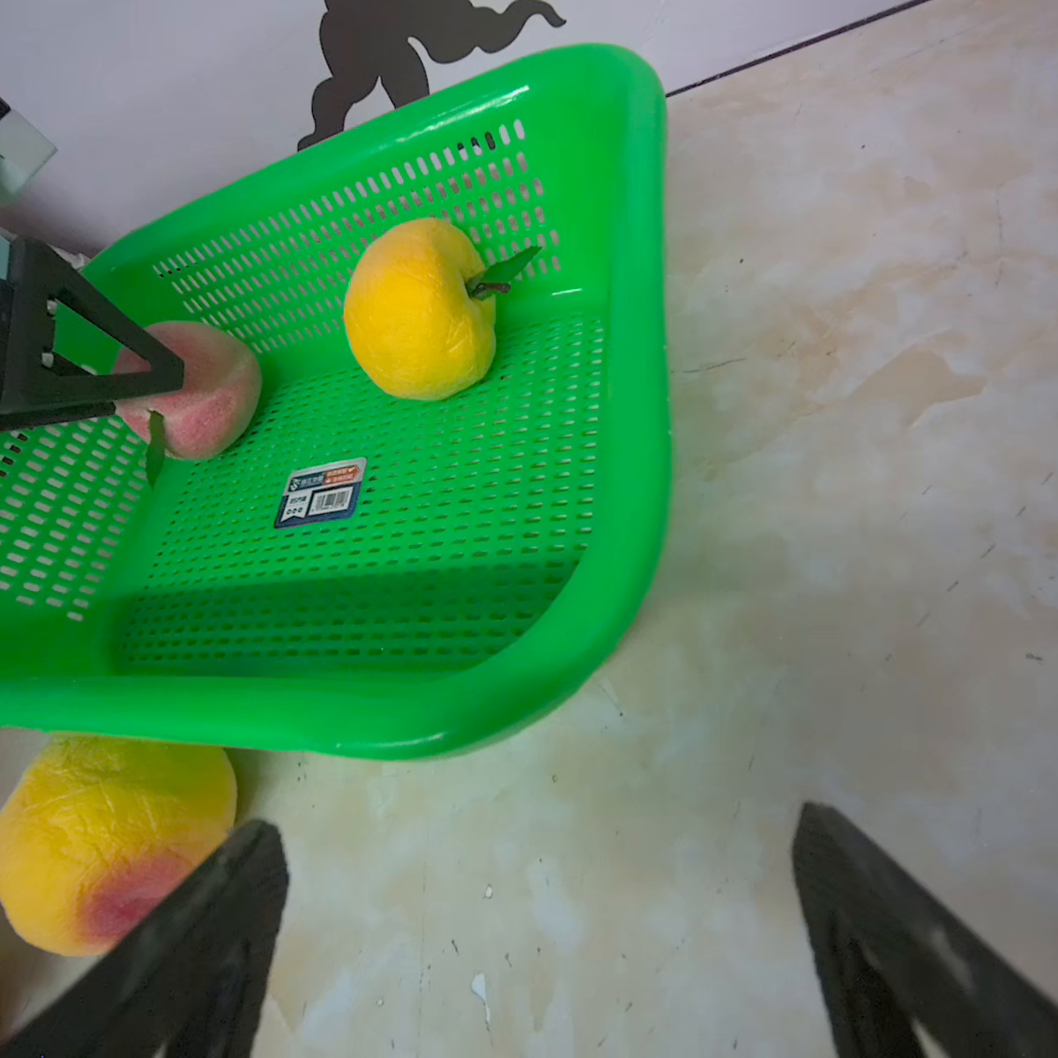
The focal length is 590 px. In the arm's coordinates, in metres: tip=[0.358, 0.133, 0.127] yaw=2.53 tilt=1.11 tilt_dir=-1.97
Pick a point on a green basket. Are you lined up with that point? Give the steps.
Green basket: at (72, 600)
Going straight down, the gripper lands at: (686, 898)
Error right in the image ≈ -0.313 m
Error up in the image ≈ 0.133 m
Image right, in the arm's axes = (cos(yaw), sin(yaw)) = (cos(2.53), sin(2.53)) = (-0.819, 0.574)
Image up, in the arm's axes = (-sin(yaw), cos(yaw)) = (-0.574, -0.819)
Move = error right × image right + error up × image up = -0.313 × (-0.819, 0.574) + 0.133 × (-0.574, -0.819) = (0.180, -0.289) m
New position = tip + move = (0.358, 0.133) + (0.180, -0.289) = (0.538, -0.156) m
Length of the move = √(0.180² + (-0.289)²) = 0.340 m
Lined up (within 0.02 m)? 0.340 ≥ 0.02, so no
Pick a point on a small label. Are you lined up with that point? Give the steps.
Small label: at (324, 490)
Going straight down, the gripper lands at: (686, 898)
Error right in the image ≈ -0.169 m
Error up in the image ≈ 0.178 m
Image right, in the arm's axes = (cos(yaw), sin(yaw)) = (cos(2.53), sin(2.53)) = (-0.819, 0.574)
Image up, in the arm's axes = (-sin(yaw), cos(yaw)) = (-0.574, -0.819)
Move = error right × image right + error up × image up = -0.169 × (-0.819, 0.574) + 0.178 × (-0.574, -0.819) = (0.036, -0.243) m
New position = tip + move = (0.358, 0.133) + (0.036, -0.243) = (0.394, -0.110) m
Length of the move = √(0.036² + (-0.243)²) = 0.246 m
Lined up (within 0.02 m)? 0.246 ≥ 0.02, so no
